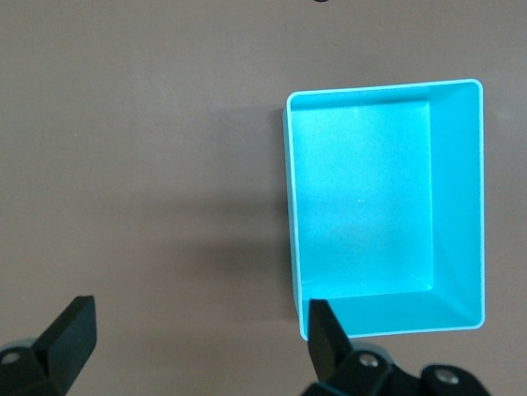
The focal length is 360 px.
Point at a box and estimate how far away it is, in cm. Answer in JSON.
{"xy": [383, 160], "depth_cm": 54.5}
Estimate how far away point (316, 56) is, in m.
0.534
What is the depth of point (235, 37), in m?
0.531
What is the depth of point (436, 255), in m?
0.549
